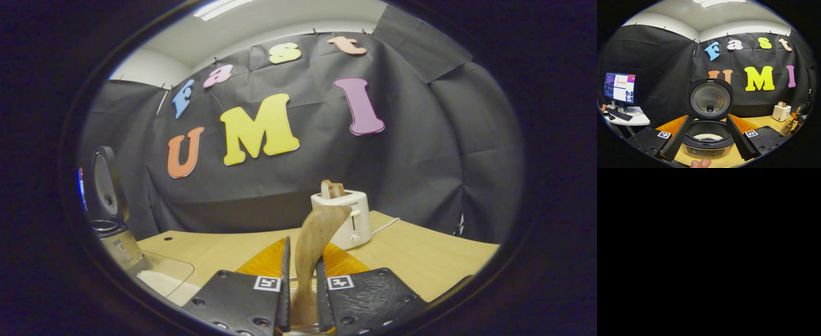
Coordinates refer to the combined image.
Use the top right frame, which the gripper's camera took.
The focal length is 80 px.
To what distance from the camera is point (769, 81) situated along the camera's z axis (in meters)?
0.554

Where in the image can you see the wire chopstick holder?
[785,128]

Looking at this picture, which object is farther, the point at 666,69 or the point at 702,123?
the point at 666,69

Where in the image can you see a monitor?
[620,87]

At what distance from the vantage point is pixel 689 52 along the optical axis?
103.1 cm

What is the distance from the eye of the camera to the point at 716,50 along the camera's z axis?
93.9 centimetres

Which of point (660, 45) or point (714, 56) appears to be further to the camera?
point (714, 56)

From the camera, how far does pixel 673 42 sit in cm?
75.8

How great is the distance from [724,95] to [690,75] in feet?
2.684

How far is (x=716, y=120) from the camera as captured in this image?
33.7 centimetres

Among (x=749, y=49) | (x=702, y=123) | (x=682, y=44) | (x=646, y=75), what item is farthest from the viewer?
(x=682, y=44)

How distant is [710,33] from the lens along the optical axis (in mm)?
1377

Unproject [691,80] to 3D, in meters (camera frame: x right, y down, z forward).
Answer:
(-0.255, -0.063, 1.033)

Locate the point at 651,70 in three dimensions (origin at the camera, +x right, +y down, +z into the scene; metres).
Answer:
(-0.621, -0.165, 0.619)

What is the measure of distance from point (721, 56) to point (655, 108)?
1106mm

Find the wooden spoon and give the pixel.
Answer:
[798,110]

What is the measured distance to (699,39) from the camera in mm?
1529

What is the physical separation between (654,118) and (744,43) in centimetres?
153.0

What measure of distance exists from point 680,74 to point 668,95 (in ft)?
1.139

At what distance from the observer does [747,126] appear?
0.275 ft

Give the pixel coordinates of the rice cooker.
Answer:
[709, 142]
